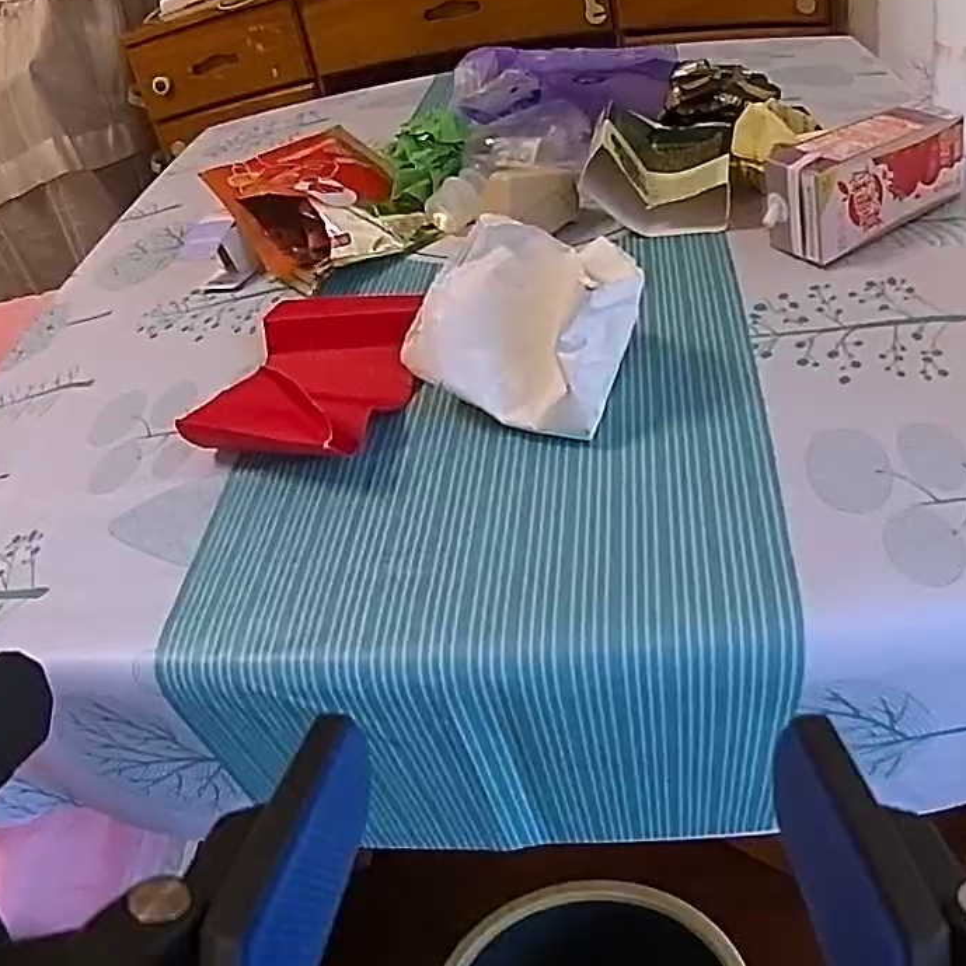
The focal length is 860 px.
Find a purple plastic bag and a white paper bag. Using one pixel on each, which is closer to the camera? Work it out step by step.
Purple plastic bag: pixel (494, 82), depth ≈ 51.1 cm
White paper bag: pixel (525, 328), depth ≈ 32.5 cm
Comparison: 32.5 < 51.1
Answer: white paper bag
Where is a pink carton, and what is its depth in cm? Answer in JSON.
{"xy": [836, 189], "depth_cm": 38.4}
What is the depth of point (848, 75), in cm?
61.7
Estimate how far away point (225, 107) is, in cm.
126.2
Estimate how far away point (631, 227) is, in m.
0.447
